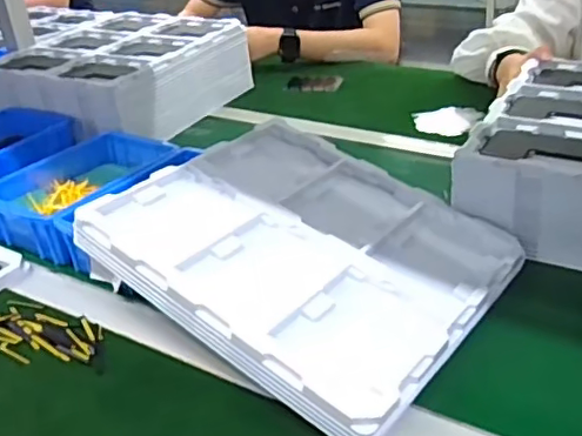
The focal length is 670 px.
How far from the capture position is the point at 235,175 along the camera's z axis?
0.682 metres

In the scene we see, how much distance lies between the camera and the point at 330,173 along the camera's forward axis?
28.27 inches

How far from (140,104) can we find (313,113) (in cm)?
29.7

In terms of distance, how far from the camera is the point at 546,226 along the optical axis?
25.61 inches

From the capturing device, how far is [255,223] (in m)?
0.625

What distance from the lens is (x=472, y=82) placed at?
3.710 feet

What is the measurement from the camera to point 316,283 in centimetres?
57.3

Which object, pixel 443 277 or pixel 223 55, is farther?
pixel 223 55

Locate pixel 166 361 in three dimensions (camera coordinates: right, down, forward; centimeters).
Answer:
(-10.4, 11.9, 57.2)

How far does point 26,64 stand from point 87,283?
0.515 metres

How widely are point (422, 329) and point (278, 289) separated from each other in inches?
4.82

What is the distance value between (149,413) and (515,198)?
1.285 ft

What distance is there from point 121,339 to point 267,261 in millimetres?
146

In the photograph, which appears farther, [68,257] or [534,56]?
[534,56]

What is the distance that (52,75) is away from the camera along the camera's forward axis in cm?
93.4

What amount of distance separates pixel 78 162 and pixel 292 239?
0.374 meters

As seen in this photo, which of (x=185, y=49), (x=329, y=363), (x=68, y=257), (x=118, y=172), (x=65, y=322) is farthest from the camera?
(x=185, y=49)

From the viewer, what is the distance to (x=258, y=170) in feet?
2.283

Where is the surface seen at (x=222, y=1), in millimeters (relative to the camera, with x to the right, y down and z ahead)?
(-156, -494, 1512)

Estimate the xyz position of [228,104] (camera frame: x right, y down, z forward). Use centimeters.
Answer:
(-10.5, -19.3, 112.8)

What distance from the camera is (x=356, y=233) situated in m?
0.642

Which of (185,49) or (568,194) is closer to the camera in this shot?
(568,194)

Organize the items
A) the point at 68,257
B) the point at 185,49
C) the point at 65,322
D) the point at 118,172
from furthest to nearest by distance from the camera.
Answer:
the point at 185,49, the point at 118,172, the point at 68,257, the point at 65,322
